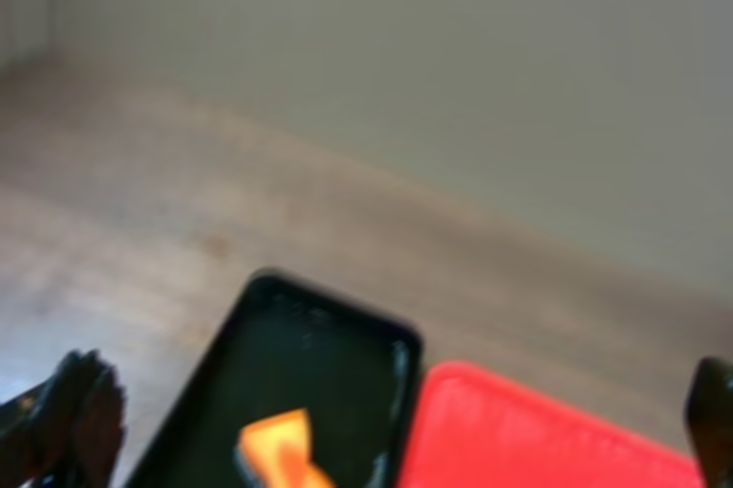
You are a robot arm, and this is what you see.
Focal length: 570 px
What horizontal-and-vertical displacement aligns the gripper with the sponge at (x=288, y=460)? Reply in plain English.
Move the gripper 9.1 cm to the left and 31.3 cm down.
